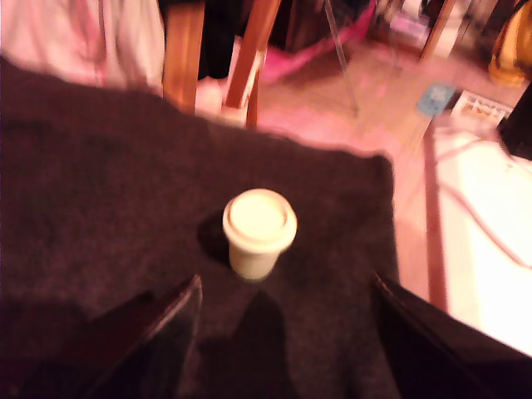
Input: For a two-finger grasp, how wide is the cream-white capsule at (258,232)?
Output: Roughly 34 millimeters.
